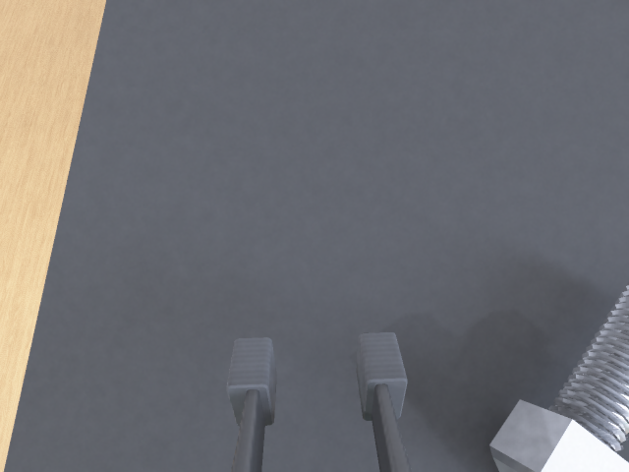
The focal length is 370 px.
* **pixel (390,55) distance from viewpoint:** 224 mm.
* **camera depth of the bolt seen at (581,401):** 114 mm.
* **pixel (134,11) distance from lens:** 268 mm.
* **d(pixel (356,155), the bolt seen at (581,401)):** 134 mm.
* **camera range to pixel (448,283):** 157 mm.
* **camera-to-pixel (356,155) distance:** 192 mm.
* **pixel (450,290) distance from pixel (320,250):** 57 mm.
